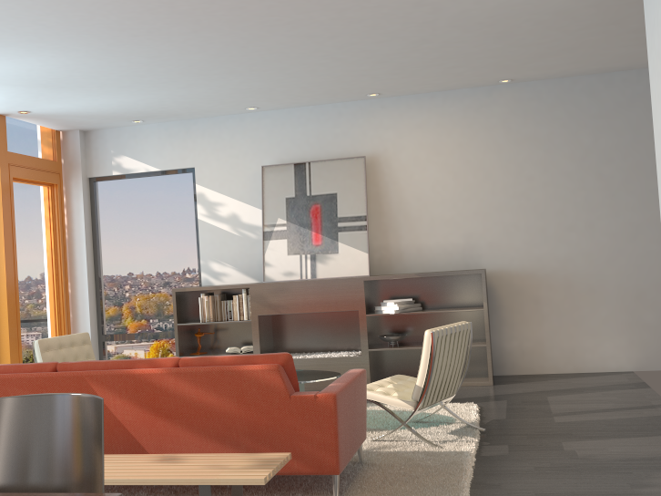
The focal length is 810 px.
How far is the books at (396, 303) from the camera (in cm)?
854.2
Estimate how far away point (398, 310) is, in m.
8.521
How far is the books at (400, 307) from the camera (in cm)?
854.1
